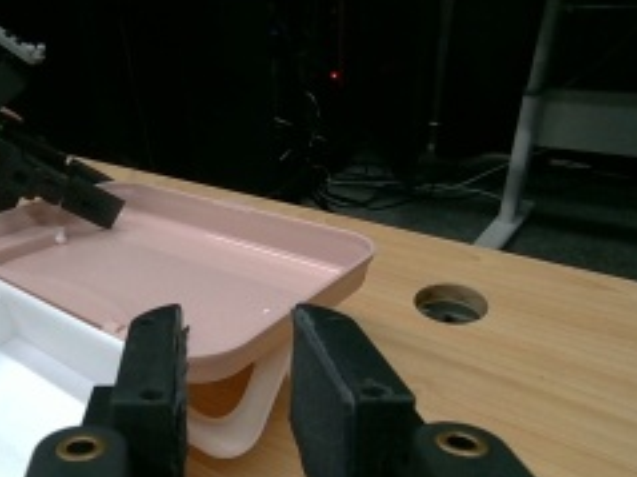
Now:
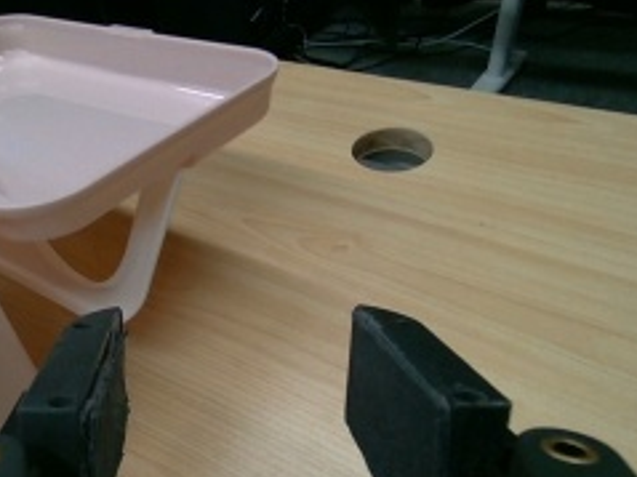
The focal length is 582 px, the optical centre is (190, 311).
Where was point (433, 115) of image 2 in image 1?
[484, 275]
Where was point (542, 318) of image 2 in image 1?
[608, 469]
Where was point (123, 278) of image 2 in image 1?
[239, 415]
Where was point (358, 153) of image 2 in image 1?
[418, 303]
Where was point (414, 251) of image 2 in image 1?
[482, 399]
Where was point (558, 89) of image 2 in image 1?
[566, 237]
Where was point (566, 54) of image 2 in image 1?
[571, 207]
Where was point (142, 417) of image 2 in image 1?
out of view
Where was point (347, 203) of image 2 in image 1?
[415, 350]
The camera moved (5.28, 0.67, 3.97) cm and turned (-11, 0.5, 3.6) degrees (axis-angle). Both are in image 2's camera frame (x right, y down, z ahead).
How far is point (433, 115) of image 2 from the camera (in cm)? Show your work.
Match in image 1: (484, 275)
Lens distortion: small
Without the rotation = (484, 275) rotated by (11, -0.5, -3.6) degrees = (481, 141)
Shift in x = 481 - 433 = 48 px
Pixels from centre = 481 - 190 = 291 px
Depth = (focal length × move right - pixels from centre × move ahead) / shift = (582 × 5.28 - 291 × 3.97) / 48 = (3072.96 - 1155.27) / 48 = 1917.69 / 48 = 40.0 cm
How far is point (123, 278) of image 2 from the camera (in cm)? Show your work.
Match in image 1: (239, 415)
Lens distortion: small
Without the rotation = (239, 415) rotated by (11, -0.5, -3.6) degrees = (236, 299)
Shift in x = 236 - 123 = 113 px
Pixels from centre = 236 - 190 = 46 px
Depth = (focal length × move right - pixels from centre × move ahead) / shift = (582 × 5.28 - 46 × 3.97) / 113 = (3072.96 - 182.62) / 113 = 2890.34 / 113 = 25.6 cm
